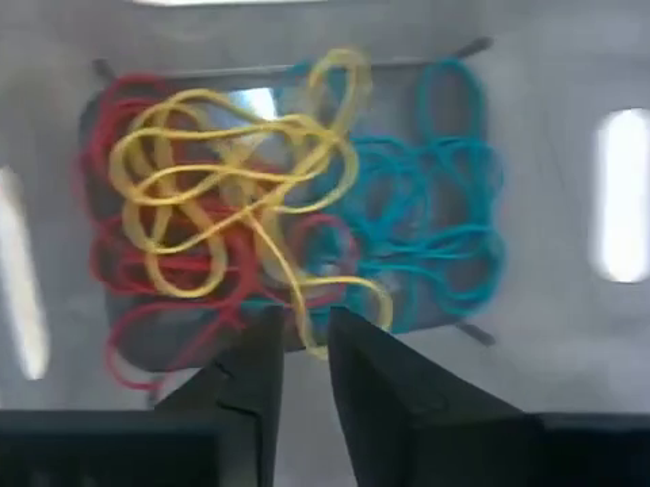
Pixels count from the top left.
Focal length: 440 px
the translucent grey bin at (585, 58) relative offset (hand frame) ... 14.5 cm right, 6.7 cm up, 13.5 cm forward.
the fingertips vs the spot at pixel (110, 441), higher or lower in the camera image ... Higher.
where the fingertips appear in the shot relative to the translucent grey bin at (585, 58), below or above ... Below.
